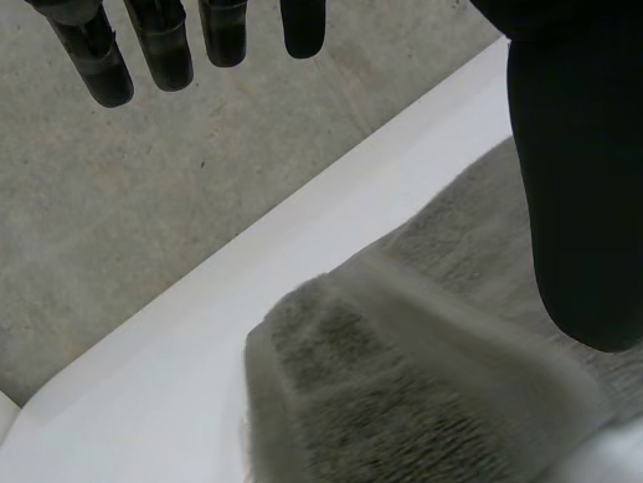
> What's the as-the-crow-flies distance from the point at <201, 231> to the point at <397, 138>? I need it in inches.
10.8
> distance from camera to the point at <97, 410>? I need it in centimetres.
43.7
